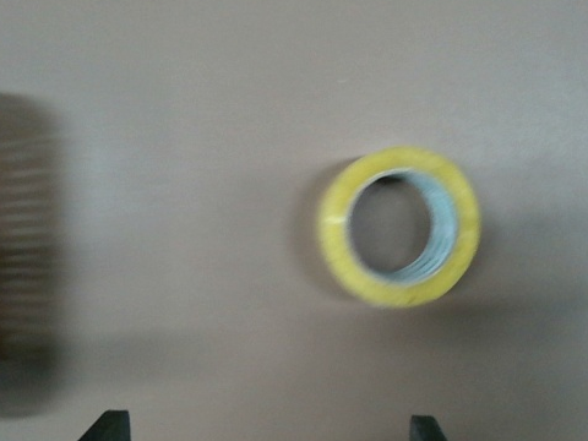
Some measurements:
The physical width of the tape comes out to 11.9 cm.
